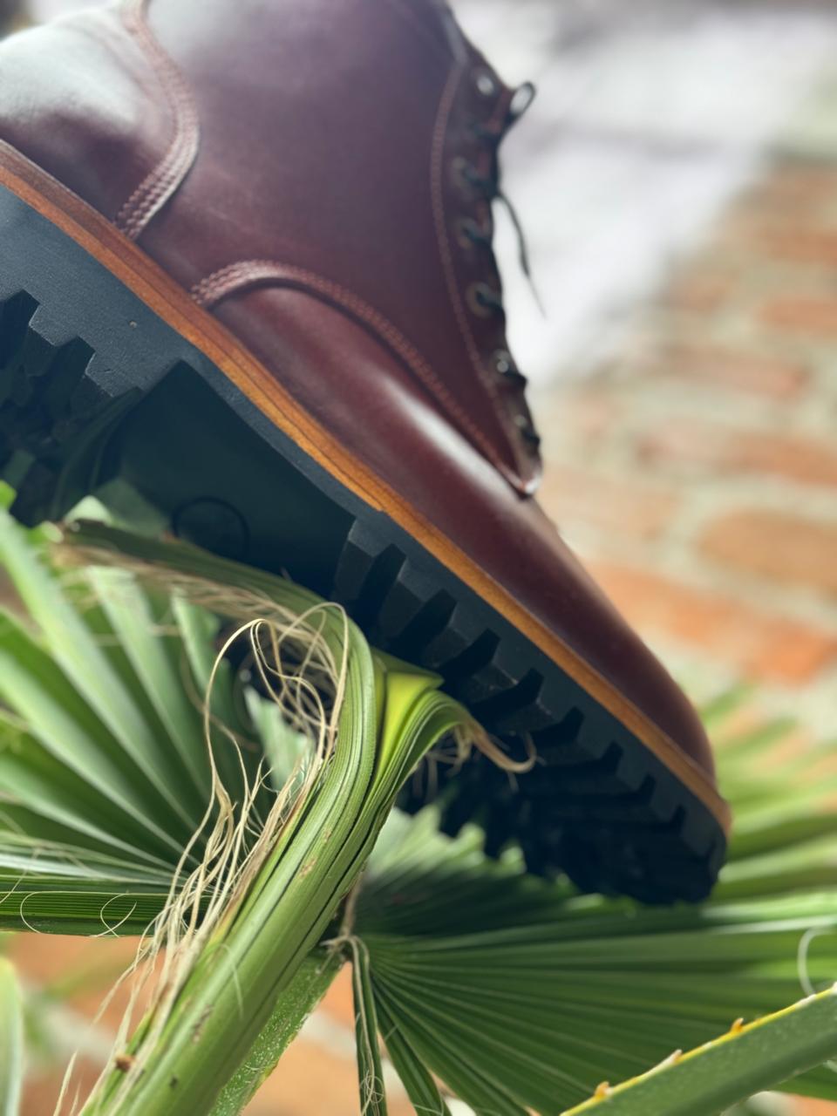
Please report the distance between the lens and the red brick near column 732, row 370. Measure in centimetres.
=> roughly 216.2 centimetres
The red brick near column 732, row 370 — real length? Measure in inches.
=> roughly 7.5 inches
